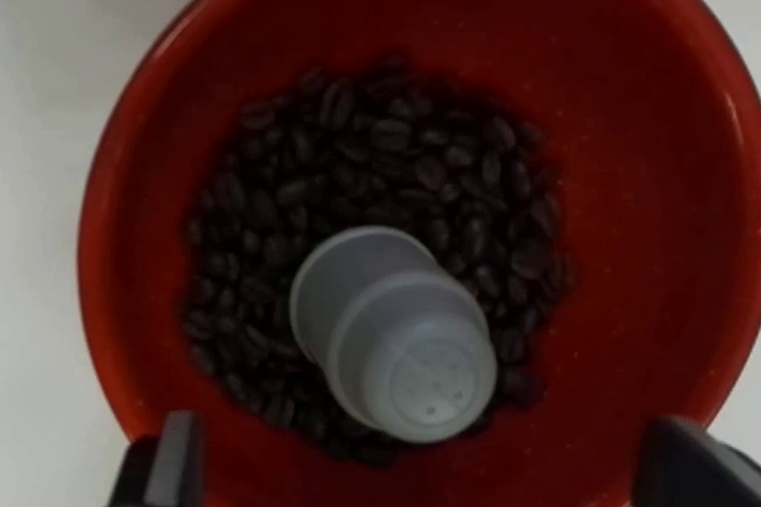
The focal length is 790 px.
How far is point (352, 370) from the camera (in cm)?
17.9
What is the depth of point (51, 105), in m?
0.225
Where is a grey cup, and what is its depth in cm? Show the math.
Location: (393, 341)
Opposite edges: (327, 382), (464, 286)
Size in pixels = √((464 − 327)² + (382 − 286)²) = 167 px
Actual size ≈ 3.9 cm
Depth = focal length × actual size ÷ size in pixels = 790 × 3.9 ÷ 167 = 18.4 cm
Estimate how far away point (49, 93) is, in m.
0.224
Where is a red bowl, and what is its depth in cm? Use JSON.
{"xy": [655, 209], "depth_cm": 21.0}
